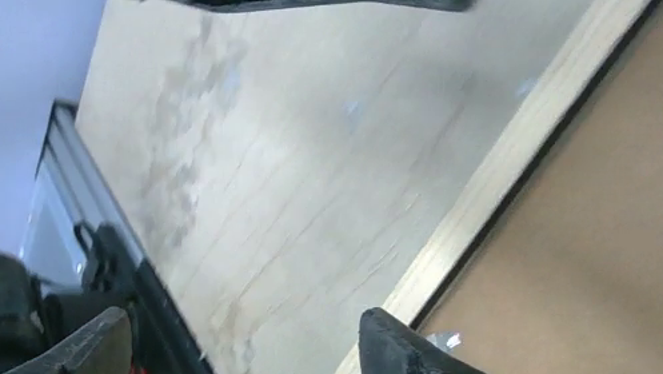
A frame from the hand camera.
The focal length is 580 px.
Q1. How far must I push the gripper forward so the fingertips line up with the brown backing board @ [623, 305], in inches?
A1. approximately 0.6 in

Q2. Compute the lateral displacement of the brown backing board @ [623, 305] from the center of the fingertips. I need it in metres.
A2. right 0.112 m

